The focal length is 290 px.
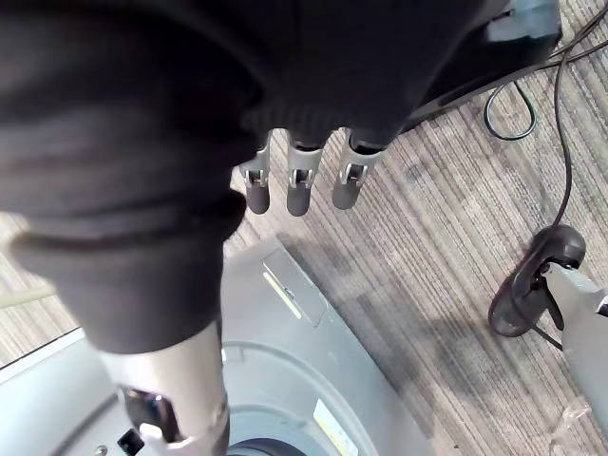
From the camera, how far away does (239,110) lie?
5.1cm

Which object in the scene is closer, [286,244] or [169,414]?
[169,414]

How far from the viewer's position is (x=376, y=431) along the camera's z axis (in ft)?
1.41

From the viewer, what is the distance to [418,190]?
47.5 cm

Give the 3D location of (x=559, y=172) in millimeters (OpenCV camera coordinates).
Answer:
(386, -99, 416)

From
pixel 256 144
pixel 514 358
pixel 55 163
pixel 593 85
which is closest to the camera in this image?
pixel 55 163

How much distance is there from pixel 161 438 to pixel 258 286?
374 millimetres

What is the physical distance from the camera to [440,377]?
1.779 feet

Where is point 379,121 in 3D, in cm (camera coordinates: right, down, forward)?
(2.1, -3.0, 7.2)

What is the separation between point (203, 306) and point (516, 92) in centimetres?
53.7

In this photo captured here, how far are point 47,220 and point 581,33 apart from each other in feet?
2.02

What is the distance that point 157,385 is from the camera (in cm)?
6.1

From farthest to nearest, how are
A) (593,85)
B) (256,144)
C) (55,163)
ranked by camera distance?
(593,85), (256,144), (55,163)

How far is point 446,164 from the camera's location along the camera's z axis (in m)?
0.46

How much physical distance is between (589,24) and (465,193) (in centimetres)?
27.1

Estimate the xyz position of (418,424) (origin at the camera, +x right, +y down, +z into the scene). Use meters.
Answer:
(0.247, 0.373, 0.579)

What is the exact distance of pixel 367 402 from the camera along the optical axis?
0.46 meters

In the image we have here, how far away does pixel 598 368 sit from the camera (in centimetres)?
26.8

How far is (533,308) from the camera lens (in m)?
0.46

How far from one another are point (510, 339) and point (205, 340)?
23.41 inches

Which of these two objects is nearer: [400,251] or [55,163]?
[55,163]

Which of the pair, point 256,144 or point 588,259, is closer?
point 256,144

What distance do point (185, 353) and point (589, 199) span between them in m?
0.58
